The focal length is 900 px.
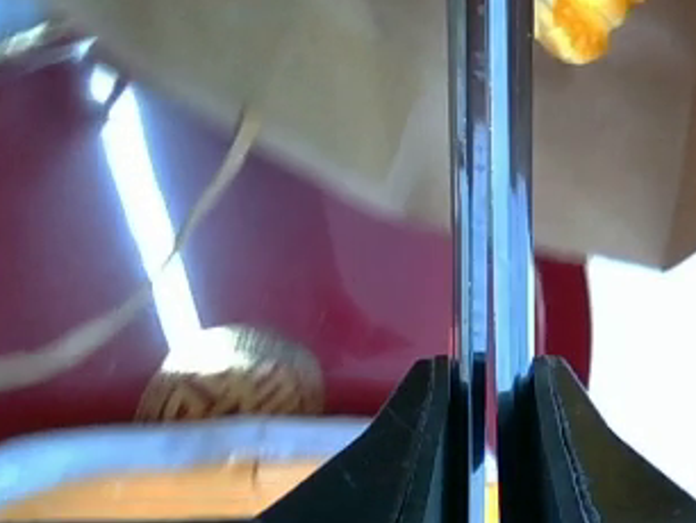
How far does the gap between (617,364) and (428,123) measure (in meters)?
0.207

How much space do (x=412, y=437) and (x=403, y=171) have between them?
6.52 inches

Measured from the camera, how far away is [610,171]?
251 millimetres

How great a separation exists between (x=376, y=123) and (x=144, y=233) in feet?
0.292

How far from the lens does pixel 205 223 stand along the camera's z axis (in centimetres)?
31.0

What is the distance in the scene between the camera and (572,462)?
92 millimetres

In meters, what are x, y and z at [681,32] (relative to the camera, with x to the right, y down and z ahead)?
(0.105, -0.072, 0.268)

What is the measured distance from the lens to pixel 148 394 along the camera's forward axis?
31.8 cm

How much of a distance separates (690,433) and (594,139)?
26.2 centimetres

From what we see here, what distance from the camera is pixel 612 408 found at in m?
0.424

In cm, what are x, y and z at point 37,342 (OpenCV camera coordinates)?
(-9.5, 2.5, 29.8)

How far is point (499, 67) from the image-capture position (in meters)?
0.126

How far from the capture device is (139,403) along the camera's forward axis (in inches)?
12.53

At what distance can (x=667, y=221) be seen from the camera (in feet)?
0.800

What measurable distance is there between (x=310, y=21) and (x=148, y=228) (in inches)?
3.54

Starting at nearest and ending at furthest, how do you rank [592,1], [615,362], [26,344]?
1. [592,1]
2. [26,344]
3. [615,362]

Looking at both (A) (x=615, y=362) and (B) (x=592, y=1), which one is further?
(A) (x=615, y=362)

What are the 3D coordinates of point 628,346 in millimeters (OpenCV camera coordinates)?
(135, 41, 418)

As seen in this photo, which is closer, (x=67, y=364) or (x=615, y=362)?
(x=67, y=364)

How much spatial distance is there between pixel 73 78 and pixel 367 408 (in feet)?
0.536

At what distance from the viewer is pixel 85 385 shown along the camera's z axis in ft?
1.011

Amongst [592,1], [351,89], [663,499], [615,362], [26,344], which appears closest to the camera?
[663,499]

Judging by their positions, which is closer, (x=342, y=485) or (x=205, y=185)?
(x=342, y=485)
